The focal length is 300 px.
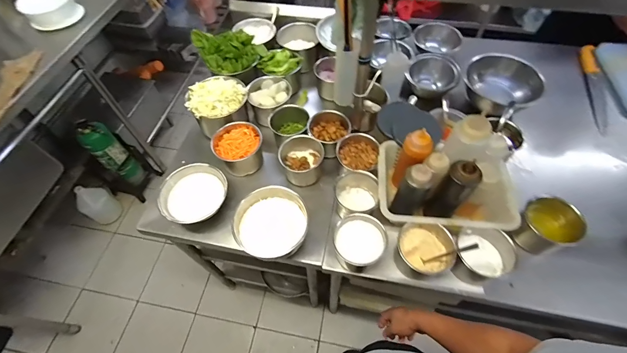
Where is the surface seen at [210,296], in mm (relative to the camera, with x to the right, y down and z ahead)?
(-516, 601, 1496)

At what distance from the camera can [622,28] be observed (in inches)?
41.56

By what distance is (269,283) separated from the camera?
134.2 centimetres

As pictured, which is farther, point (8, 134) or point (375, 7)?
point (8, 134)

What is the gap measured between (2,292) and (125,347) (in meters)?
0.828

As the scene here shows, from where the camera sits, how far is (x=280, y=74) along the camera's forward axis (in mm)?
978

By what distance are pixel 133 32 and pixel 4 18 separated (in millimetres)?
704

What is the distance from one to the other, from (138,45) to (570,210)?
2.537m

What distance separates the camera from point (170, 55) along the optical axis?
6.985 feet

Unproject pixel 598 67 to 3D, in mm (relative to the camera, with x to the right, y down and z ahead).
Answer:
(1028, -391, 1071)

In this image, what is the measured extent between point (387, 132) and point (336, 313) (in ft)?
3.346

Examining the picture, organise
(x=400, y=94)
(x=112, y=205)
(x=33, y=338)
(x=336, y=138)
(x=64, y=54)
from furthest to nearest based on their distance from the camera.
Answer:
(x=112, y=205)
(x=33, y=338)
(x=64, y=54)
(x=400, y=94)
(x=336, y=138)

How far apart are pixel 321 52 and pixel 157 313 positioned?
1413 mm

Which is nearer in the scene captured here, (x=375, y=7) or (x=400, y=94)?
(x=375, y=7)

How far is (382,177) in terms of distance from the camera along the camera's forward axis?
0.747 metres

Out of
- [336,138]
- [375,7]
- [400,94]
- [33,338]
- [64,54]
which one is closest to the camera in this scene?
[375,7]

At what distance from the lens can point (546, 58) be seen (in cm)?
109.9

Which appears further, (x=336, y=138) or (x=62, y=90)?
(x=62, y=90)

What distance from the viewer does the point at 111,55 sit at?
213.0 cm

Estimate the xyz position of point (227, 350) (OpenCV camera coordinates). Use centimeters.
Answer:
(-40.7, 82.5, 141.4)

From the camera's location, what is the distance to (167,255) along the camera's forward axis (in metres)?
1.588

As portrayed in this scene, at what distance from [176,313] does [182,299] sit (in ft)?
0.228

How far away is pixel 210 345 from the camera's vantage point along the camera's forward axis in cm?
141.2
